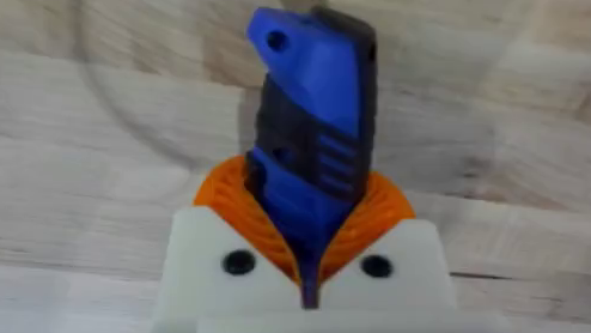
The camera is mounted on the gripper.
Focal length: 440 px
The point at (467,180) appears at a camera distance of 246 mm.
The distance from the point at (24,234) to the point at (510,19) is 282 mm.
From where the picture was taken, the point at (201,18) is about 193 mm away.
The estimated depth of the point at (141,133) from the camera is 223 mm.
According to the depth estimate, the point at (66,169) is 233 mm from the camera.
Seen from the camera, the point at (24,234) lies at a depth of 255 mm.
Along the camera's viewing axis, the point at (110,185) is 239 mm out.
